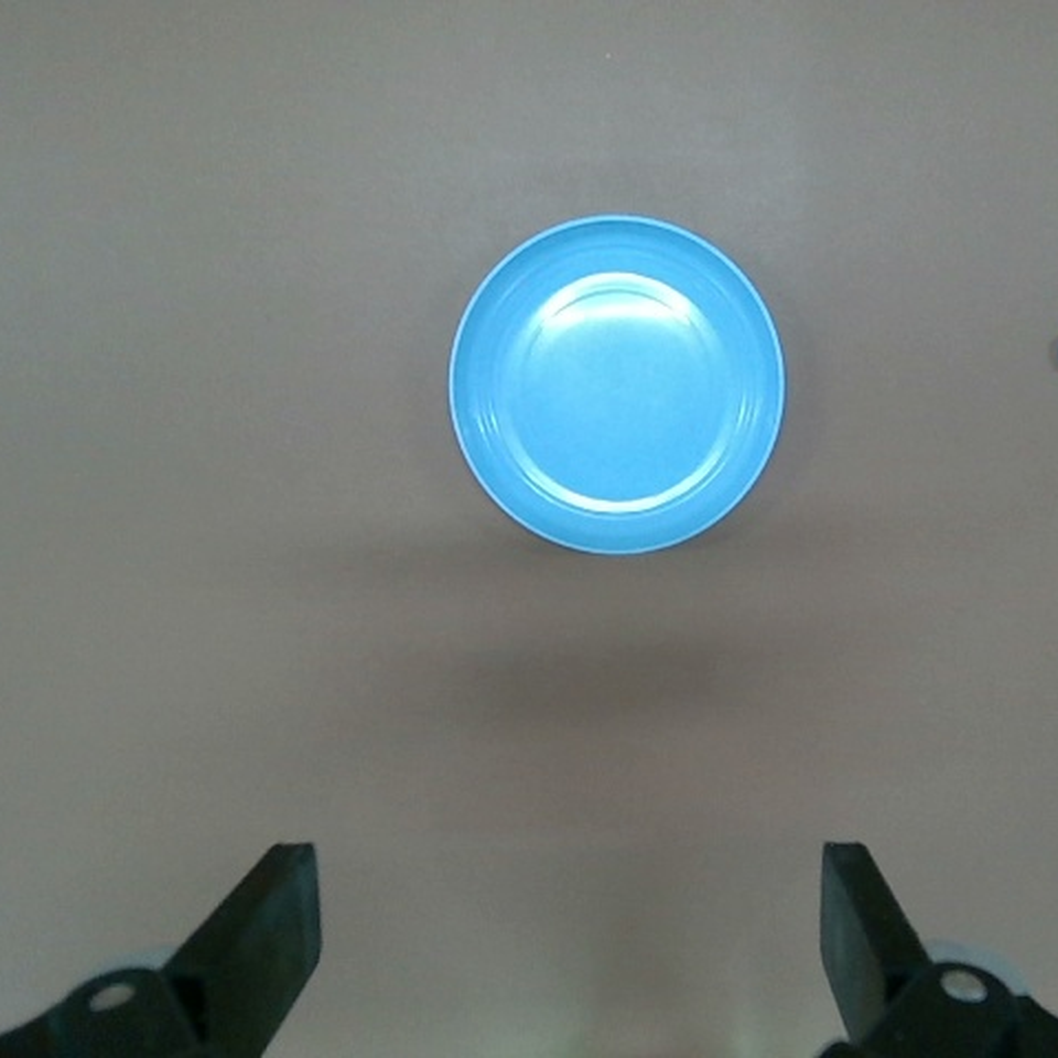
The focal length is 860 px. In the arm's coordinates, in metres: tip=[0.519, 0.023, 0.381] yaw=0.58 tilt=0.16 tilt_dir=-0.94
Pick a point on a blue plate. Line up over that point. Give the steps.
Blue plate: pixel (616, 386)
Going straight down, the gripper lands at: (603, 487)
Gap right in the picture ≈ 0.009 m
Gap up in the picture ≈ 0.061 m
Picture right, in the arm's axes = (cos(yaw), sin(yaw)) = (cos(0.58), sin(0.58)) = (0.836, 0.548)
Picture up, in the arm's axes = (-sin(yaw), cos(yaw)) = (-0.548, 0.836)
Move = gap right * picture right + gap up * picture up = 0.009 * (0.836, 0.548) + 0.061 * (-0.548, 0.836) = (-0.026, 0.056) m
Target = tip + move = (0.519, 0.023) + (-0.026, 0.056) = (0.493, 0.079) m
Distance to move = sqrt((-0.026)^2 + 0.056^2) = 0.062 m
Lined up already (within 0.02 m)? 0.062 >= 0.02, so no
